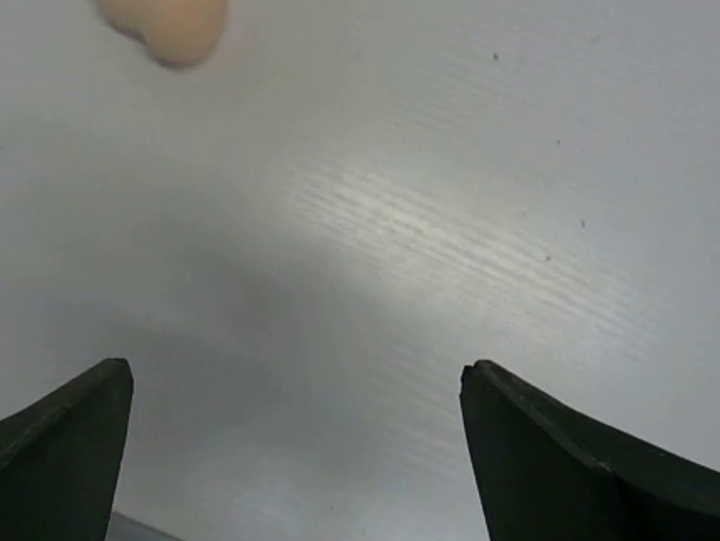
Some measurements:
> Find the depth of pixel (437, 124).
Estimated at 0.274 m.
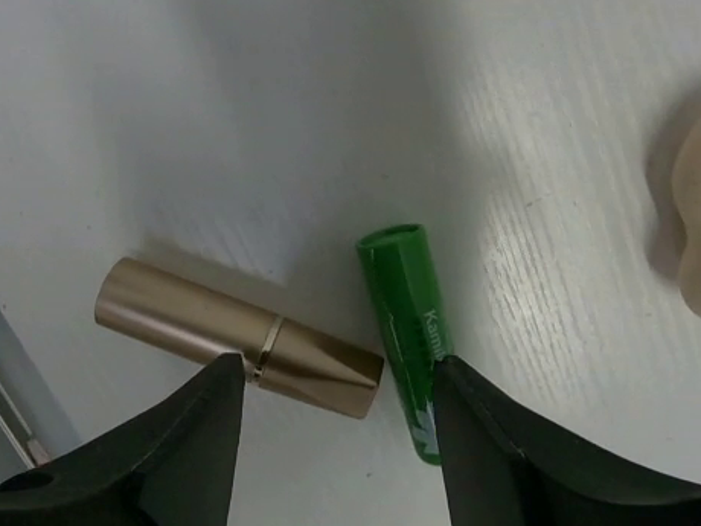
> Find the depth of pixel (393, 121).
Estimated at 0.158 m.
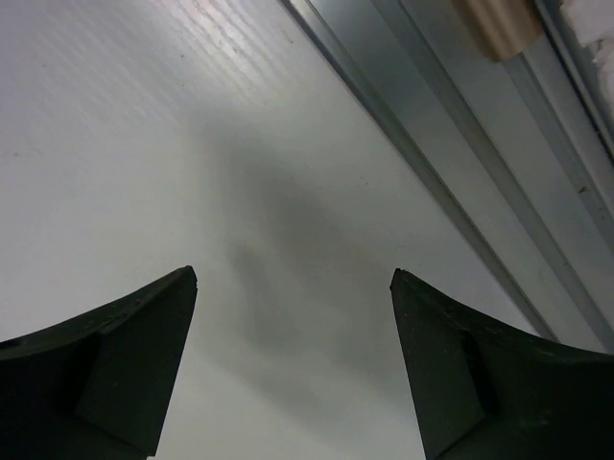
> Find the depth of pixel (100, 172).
Estimated at 0.168 m.
